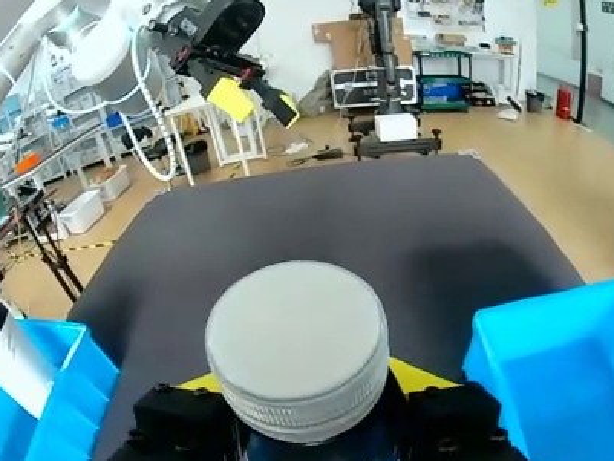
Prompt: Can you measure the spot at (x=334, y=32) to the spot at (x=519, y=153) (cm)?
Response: 249.6 cm.

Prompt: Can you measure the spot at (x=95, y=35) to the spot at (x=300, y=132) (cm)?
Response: 311.4 cm.

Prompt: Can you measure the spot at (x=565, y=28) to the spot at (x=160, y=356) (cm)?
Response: 498.0 cm.

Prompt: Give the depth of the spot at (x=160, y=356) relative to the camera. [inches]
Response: 11.7 in.

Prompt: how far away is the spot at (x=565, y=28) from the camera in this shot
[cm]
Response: 254.2 cm.

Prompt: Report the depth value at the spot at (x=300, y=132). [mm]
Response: 3340 mm.

